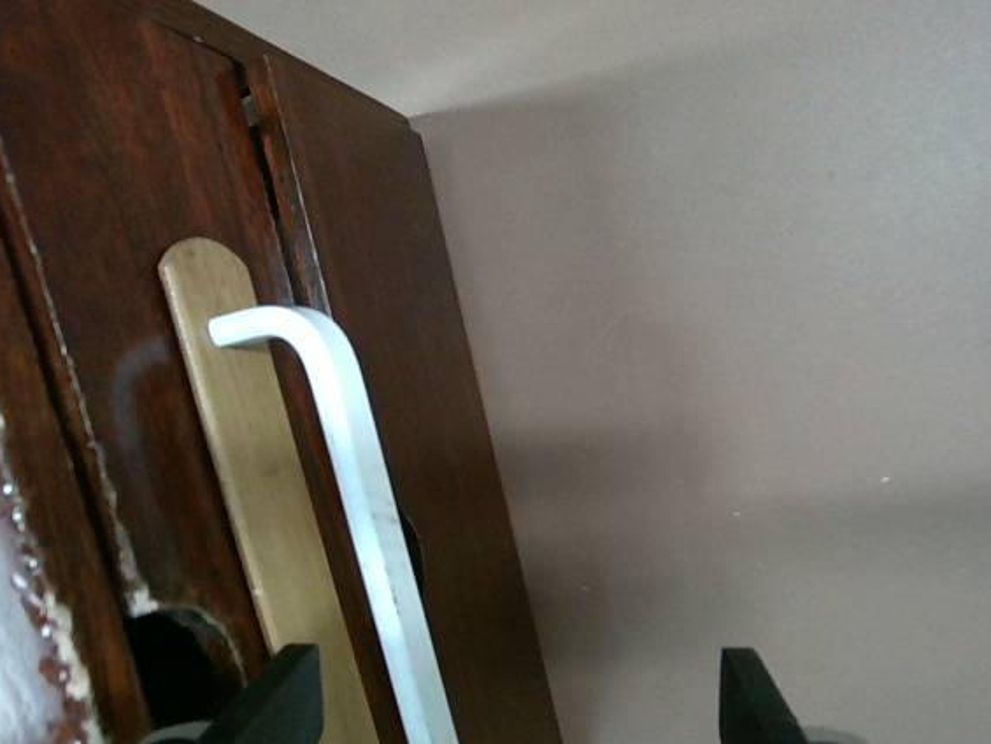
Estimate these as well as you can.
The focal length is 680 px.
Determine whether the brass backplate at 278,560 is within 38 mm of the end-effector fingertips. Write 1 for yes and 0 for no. 0
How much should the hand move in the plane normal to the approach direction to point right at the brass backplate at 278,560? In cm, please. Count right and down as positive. -6.5, -2.6
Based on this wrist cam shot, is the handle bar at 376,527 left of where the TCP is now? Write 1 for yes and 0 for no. 1
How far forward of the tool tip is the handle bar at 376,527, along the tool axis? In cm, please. 1.2
